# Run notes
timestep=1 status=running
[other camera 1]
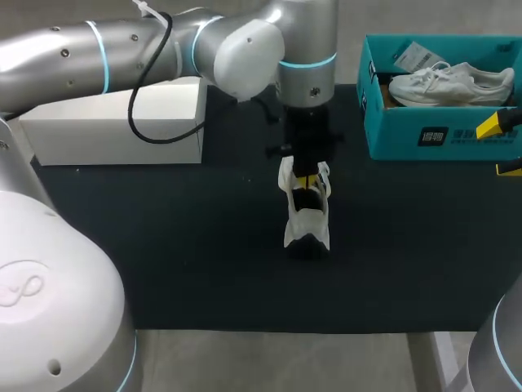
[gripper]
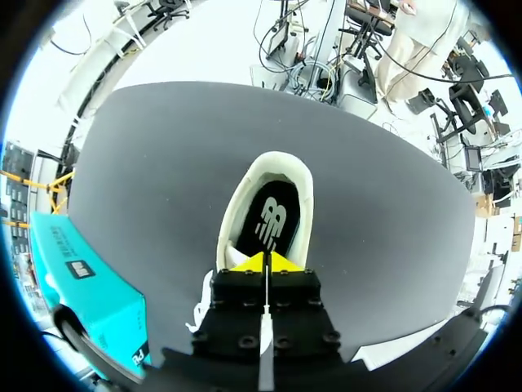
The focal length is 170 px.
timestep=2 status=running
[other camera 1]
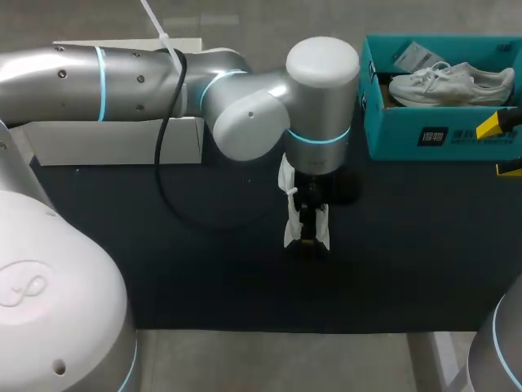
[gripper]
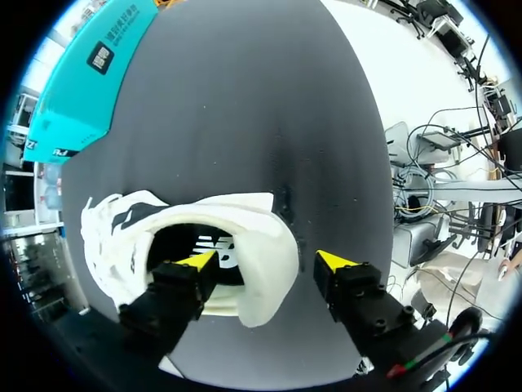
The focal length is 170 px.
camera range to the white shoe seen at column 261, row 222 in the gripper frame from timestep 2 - 0.099 m.
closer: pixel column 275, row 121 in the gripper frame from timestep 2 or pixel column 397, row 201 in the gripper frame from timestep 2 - Pixel column 275, row 121 in the gripper frame from timestep 2.
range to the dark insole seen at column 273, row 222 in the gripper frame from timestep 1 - 0.159 m.
